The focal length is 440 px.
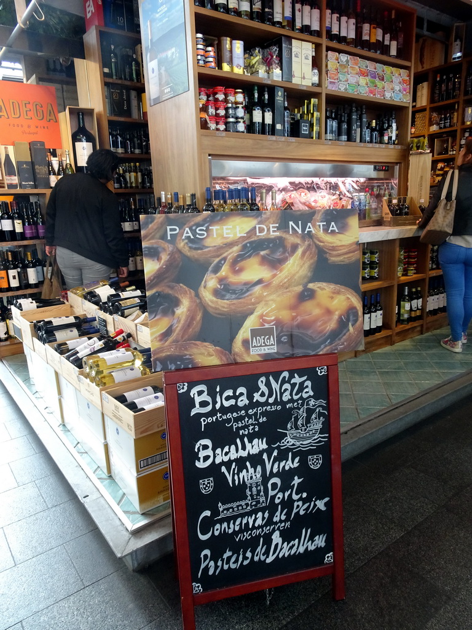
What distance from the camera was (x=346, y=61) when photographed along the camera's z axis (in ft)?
13.3

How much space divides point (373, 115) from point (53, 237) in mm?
3582

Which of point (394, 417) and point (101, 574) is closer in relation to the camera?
point (101, 574)

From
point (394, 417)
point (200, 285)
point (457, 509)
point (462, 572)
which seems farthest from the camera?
point (394, 417)

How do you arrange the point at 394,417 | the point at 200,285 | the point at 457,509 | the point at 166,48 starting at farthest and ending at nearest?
1. the point at 166,48
2. the point at 394,417
3. the point at 457,509
4. the point at 200,285

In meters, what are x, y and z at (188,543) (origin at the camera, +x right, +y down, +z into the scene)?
(-0.16, 0.75, 1.44)

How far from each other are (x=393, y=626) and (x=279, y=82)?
366 centimetres

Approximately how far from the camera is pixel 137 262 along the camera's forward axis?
511 cm

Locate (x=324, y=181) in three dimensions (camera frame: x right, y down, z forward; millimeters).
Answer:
(895, -1341, 4406)

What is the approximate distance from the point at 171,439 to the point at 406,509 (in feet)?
4.57

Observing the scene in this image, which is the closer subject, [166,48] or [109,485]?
[109,485]

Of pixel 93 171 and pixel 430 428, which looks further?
pixel 93 171

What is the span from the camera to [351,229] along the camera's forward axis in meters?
1.49

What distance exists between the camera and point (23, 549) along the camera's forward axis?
76.8 inches

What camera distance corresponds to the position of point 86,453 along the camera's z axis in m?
2.43

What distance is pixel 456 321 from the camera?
3938mm

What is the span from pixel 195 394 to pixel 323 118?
3413 mm

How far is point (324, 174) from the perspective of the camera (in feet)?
14.3

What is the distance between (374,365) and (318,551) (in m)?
2.33

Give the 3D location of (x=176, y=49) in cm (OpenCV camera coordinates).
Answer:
(-44, -196, 323)

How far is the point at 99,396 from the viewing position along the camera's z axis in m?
2.03

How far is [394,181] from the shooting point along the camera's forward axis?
488 centimetres

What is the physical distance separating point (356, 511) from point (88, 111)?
4412mm
